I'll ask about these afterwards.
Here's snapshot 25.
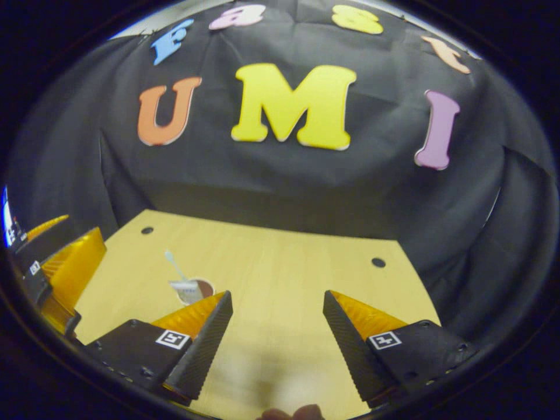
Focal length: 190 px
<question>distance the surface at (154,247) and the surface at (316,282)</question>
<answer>51.4 centimetres</answer>
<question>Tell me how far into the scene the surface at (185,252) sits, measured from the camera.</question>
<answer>51.8 centimetres</answer>
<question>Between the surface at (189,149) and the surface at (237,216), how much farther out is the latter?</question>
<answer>9.9 centimetres</answer>
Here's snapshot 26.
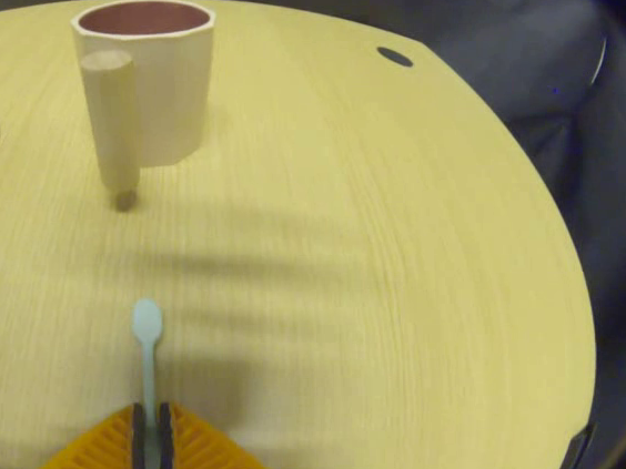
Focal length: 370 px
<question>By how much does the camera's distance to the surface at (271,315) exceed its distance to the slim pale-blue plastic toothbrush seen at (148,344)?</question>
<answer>3.6 centimetres</answer>
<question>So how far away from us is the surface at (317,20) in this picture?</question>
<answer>48.1 centimetres</answer>
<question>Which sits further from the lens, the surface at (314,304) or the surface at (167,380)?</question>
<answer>the surface at (314,304)</answer>
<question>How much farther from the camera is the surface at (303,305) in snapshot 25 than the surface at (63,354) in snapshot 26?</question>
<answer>25.8 centimetres</answer>
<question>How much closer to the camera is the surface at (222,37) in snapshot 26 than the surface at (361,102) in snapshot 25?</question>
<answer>7.6 centimetres</answer>
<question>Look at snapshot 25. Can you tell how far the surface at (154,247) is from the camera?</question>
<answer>51.8 centimetres</answer>
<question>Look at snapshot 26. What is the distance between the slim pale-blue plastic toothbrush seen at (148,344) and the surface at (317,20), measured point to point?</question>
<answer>55.4 centimetres</answer>
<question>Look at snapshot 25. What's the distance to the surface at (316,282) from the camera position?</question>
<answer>45.3 centimetres</answer>
